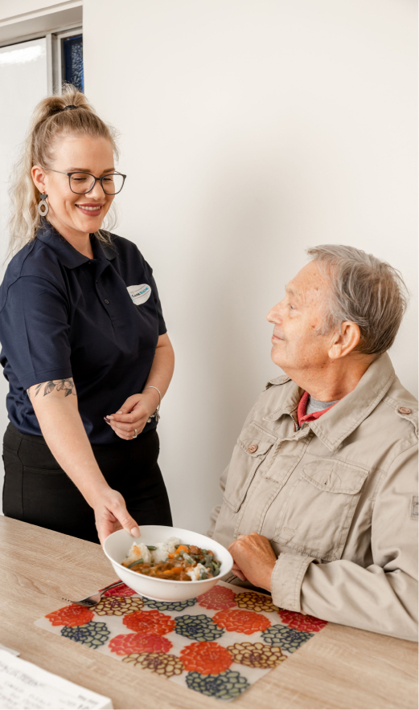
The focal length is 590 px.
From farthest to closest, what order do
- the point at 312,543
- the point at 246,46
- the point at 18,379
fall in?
the point at 246,46 > the point at 18,379 > the point at 312,543

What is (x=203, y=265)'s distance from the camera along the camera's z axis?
2426mm

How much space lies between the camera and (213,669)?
3.39 feet

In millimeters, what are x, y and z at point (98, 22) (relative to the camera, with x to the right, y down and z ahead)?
(-482, -1446, 2574)

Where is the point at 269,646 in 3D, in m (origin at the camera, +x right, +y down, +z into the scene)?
(0.11, 0.55, 1.11)

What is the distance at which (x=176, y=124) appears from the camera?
7.86 ft

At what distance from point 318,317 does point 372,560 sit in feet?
1.96

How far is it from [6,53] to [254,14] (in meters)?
1.64

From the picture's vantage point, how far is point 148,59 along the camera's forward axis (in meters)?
2.45

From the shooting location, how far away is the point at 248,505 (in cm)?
155

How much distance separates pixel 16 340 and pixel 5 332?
0.08 meters

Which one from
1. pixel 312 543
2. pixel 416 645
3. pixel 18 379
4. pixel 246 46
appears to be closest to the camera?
pixel 416 645

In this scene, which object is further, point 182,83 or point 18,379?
point 182,83

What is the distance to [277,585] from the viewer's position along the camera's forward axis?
1.23m

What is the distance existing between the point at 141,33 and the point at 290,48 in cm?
76

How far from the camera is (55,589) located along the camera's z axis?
4.28 feet

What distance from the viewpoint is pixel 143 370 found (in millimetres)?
1957

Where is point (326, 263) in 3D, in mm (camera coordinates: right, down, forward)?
(300, -233, 1514)

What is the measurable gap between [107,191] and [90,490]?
901 millimetres

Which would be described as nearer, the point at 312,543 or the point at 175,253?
the point at 312,543

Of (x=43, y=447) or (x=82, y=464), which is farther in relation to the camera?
(x=43, y=447)

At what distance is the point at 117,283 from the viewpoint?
190 cm

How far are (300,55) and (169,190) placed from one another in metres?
0.74
